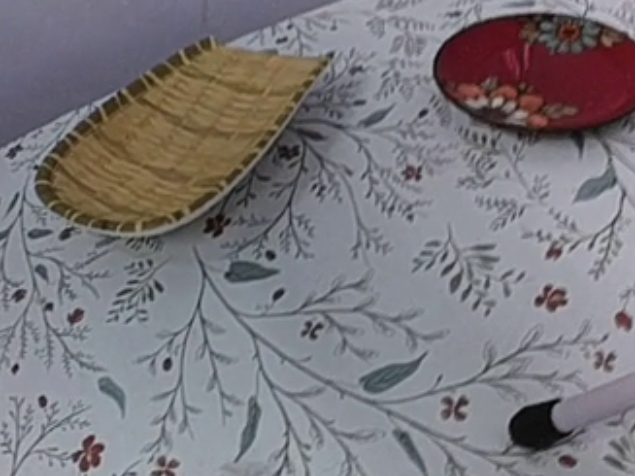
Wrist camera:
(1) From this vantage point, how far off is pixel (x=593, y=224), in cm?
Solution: 35.0 centimeters.
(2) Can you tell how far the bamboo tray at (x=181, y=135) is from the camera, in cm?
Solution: 47.8 centimeters.
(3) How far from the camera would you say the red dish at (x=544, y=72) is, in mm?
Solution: 448 millimeters.
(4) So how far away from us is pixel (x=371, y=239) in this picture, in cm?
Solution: 37.7 centimeters.
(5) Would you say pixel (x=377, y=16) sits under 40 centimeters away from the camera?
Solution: No.
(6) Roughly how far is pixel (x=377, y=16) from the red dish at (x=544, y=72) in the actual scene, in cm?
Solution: 18.3 centimeters.
